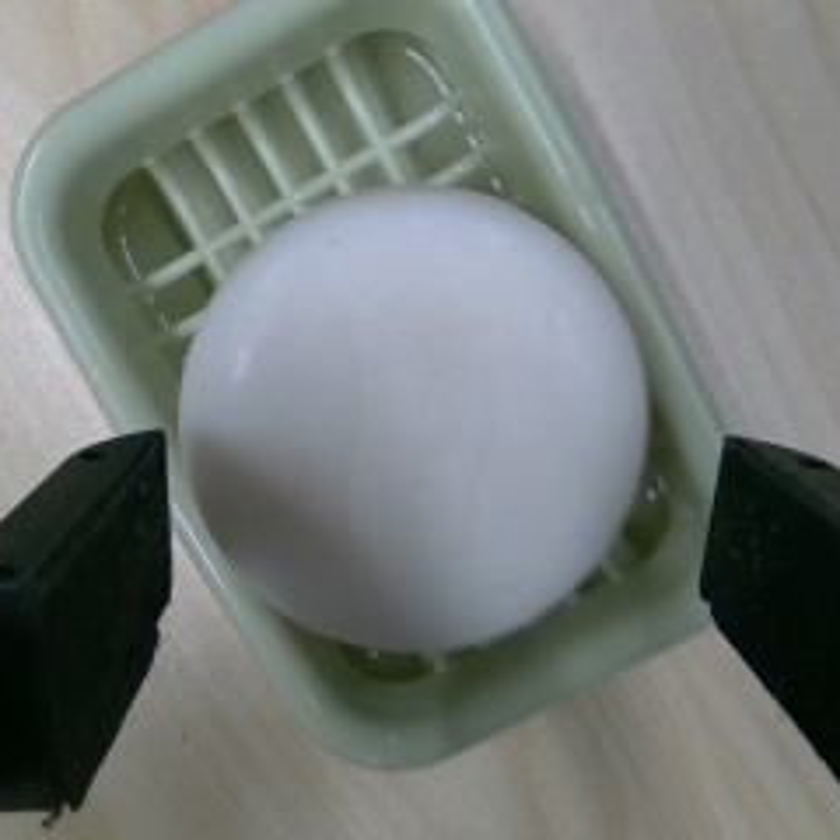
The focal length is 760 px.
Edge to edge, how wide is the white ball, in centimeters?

Around 6.1 centimetres.

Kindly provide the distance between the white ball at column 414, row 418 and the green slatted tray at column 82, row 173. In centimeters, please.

Around 6.4 centimetres.

